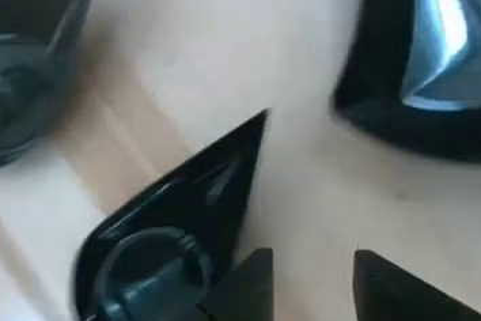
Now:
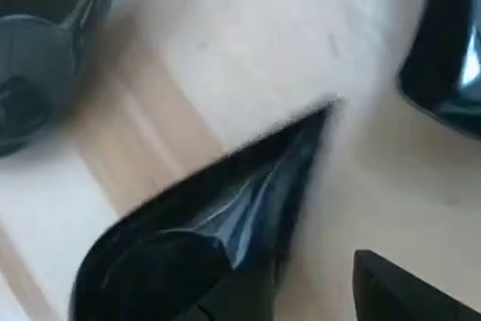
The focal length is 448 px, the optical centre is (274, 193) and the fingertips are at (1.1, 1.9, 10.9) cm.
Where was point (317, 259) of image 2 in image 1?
[289, 259]
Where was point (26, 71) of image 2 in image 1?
[15, 88]
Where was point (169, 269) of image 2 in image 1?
[150, 266]
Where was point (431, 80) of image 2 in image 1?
[371, 90]
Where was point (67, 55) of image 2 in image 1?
[50, 71]
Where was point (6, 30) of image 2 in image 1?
out of view
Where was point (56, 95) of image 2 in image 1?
[43, 109]
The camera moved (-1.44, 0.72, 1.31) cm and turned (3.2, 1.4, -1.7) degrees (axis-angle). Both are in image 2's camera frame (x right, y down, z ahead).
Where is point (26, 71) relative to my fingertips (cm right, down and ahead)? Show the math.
Match in image 1: (15, 88)
Lens distortion: small
Corrected for the turn = (15, 88) rotated by (-3.2, -1.4, 1.7) degrees = (6, 105)
Parallax in y = 105 - 71 = 34 px
Pixels from centre = 105 - 193 = -88 px
Depth = (focal length * move down - pixels from centre * move ahead) / parallax = (448 * 0.72 - (-88) * 1.31) / 34 = (322.56 - (-115.28)) / 34 = 437.84 / 34 = 12.9 cm
Right of the camera = (x - centre x) * depth / focal length = (26 - 274) * 12.9 / 448 = -7.1 cm
Down from the camera = (y - centre y) * depth / focal length = (71 - 193) * 12.9 / 448 = -3.5 cm
From the fingertips = (right, down, depth) - fingertips = (-7.1, -3.5, 12.9) - (1.1, 1.9, 10.9) = (-8.2, -5.4, 2.0) cm
Is that point where the fingertips would close? no
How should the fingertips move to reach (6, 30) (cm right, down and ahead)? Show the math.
Match in image 1: out of view, so can't triangulate
Estimated depth: about 12.4 cm
Right of the camera = (x - centre x) * depth / focal length = (6 - 274) * 12.4 / 448 = -7.4 cm
Down from the camera = (y - centre y) * depth / focal length = (30 - 193) * 12.4 / 448 = -4.5 cm
From the fingertips = (right, down, depth) - fingertips = (-7.4, -4.5, 12.4) - (1.1, 1.9, 10.9) = (-8.5, -6.4, 1.5) cm
Is that point where the fingertips would close? no
